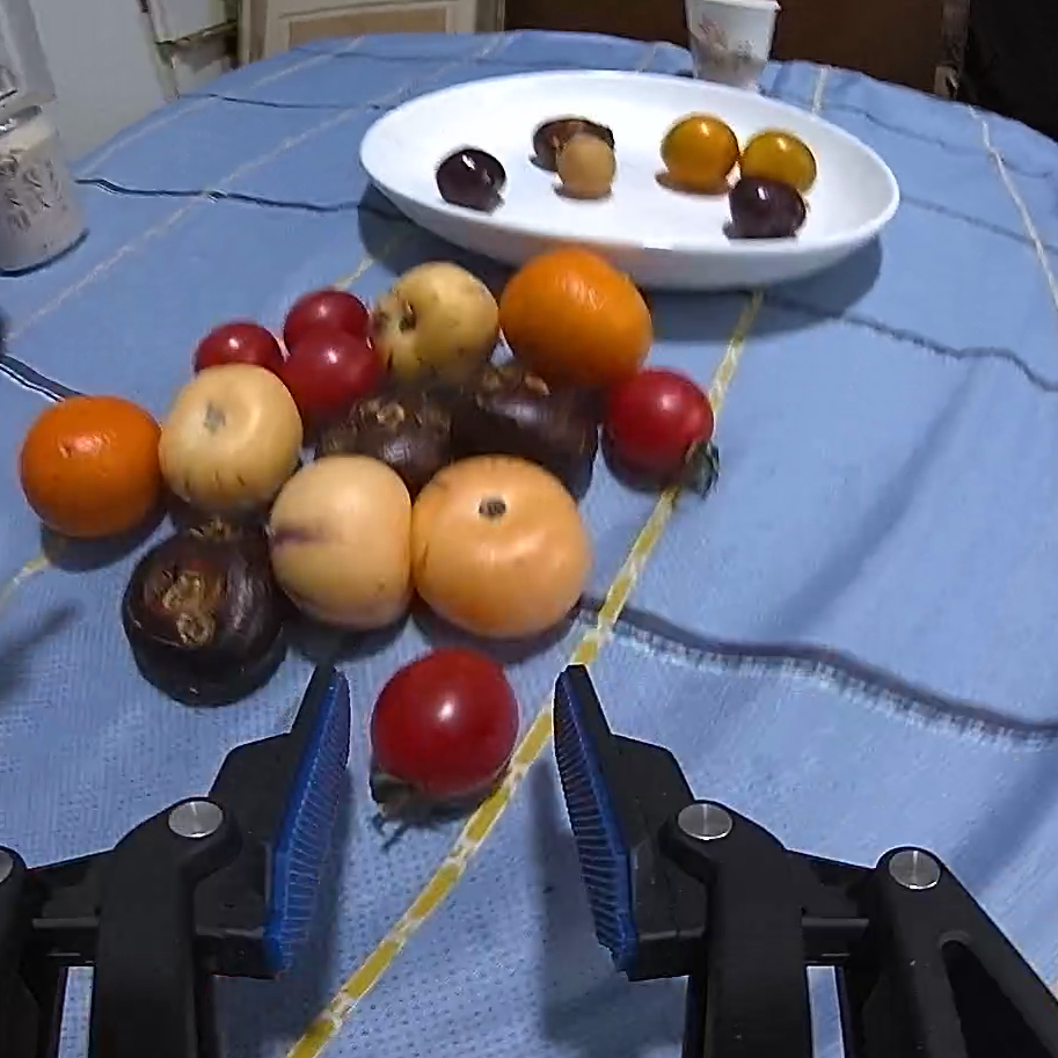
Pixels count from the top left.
Q1. When the red tomato at (658, 420) is pulled away from the small tan round fruit at (233, 424), which side of the red tomato at (658, 420) goes first, right or left?
A1. right

Q2. Would a person facing the camera see the red tomato at (658, 420) to the right of the orange at (92, 451)?
A2. no

